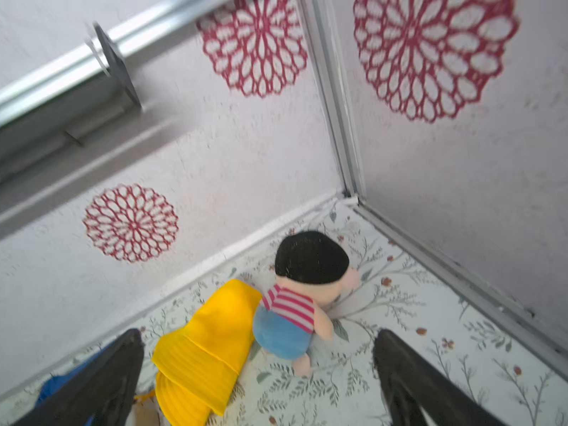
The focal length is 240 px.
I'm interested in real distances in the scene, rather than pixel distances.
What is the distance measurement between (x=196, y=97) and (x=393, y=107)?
1.061 ft

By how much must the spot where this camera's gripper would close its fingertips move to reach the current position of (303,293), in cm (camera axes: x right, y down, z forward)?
(3.5, 5.3, 23.8)

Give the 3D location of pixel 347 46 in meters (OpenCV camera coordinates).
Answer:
(0.102, -0.254, 0.400)

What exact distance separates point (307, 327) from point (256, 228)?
29.1 cm

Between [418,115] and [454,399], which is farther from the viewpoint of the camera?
[418,115]

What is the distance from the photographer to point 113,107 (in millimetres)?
279

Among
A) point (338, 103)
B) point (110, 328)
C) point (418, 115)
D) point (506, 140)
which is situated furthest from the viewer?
point (110, 328)

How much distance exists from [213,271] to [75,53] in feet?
1.411

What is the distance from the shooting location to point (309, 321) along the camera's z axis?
32.0cm

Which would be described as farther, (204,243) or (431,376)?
(204,243)

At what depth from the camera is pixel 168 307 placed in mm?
491

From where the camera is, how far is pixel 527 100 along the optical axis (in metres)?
0.235

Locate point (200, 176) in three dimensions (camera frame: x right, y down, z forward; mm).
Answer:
(-172, -68, 467)

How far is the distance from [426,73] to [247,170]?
1.069 feet

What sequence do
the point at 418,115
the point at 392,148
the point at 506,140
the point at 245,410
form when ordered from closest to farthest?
the point at 506,140
the point at 245,410
the point at 418,115
the point at 392,148

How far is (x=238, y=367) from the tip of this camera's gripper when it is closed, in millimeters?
285

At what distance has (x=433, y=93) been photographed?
311 millimetres

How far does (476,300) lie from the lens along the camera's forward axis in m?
0.339

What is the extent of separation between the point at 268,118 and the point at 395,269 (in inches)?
13.26

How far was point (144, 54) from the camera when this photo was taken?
35.1 centimetres

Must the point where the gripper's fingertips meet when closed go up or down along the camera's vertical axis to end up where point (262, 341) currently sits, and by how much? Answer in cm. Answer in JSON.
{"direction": "down", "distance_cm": 11.0}

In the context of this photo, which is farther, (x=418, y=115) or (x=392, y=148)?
(x=392, y=148)

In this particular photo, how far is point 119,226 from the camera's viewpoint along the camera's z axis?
447 mm

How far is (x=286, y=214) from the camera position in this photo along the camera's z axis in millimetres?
585

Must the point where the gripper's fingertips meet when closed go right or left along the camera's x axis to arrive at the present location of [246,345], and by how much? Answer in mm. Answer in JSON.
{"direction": "left", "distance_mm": 48}

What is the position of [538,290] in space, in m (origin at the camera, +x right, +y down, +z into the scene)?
(0.302, 0.087, 0.322)

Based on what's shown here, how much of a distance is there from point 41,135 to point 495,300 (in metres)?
0.627
